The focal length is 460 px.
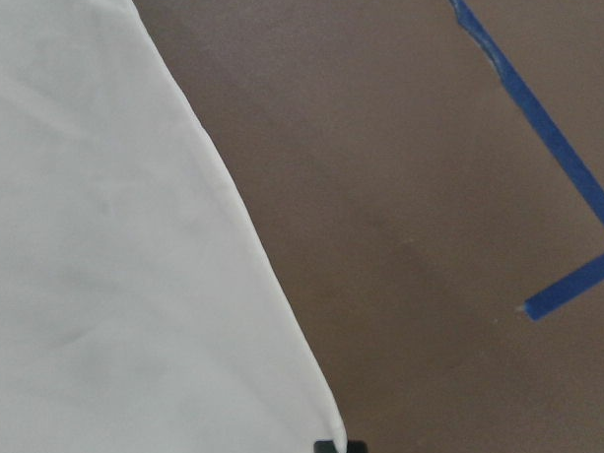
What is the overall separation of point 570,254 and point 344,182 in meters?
0.114

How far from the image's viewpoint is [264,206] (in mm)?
233

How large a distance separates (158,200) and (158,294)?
0.048m

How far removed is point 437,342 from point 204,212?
130 mm

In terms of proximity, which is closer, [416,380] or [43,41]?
[416,380]

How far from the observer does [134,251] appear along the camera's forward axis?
22.9 cm

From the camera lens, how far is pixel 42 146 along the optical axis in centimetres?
24.2

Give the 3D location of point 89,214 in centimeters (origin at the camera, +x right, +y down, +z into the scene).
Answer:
(-10.9, -0.6, 23.4)

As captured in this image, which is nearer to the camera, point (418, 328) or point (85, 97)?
point (418, 328)

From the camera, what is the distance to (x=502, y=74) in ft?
0.774

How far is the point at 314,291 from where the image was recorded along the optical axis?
22.5 centimetres

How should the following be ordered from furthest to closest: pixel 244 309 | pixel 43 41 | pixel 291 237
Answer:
pixel 43 41 → pixel 291 237 → pixel 244 309

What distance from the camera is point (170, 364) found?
219mm

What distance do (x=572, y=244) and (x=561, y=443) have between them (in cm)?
9.2

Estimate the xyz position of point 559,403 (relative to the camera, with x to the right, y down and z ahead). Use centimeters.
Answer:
(11.8, 8.1, 20.9)

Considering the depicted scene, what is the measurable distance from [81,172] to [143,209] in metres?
0.040

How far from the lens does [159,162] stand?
235mm

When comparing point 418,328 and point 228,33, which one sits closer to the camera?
point 418,328

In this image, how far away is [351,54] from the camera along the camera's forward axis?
0.243 metres

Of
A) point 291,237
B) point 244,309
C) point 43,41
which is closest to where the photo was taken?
point 244,309

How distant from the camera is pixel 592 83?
0.759 feet

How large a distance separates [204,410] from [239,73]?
0.171 meters

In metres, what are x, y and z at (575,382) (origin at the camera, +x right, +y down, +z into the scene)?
(0.126, 0.072, 0.210)
